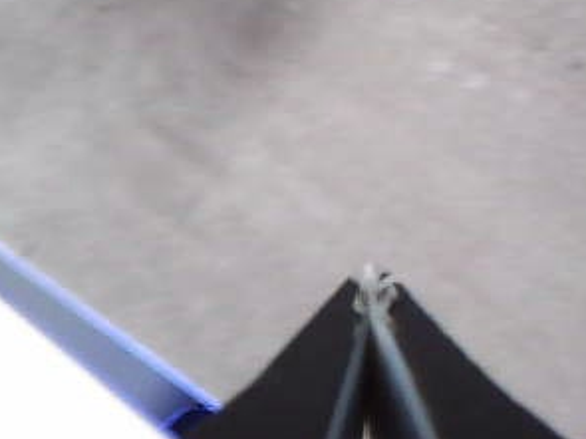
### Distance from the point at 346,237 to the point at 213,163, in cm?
9.3

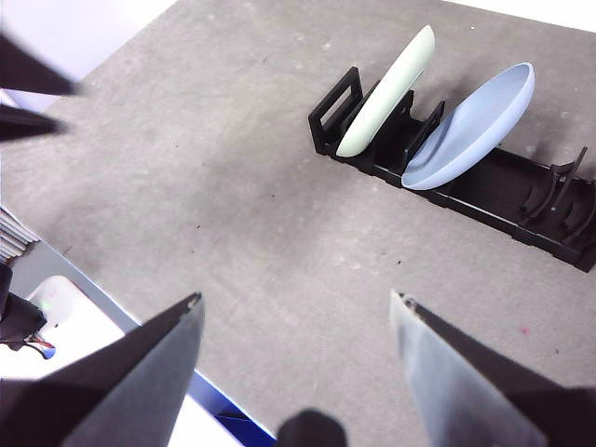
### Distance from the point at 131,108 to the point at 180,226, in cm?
31.3

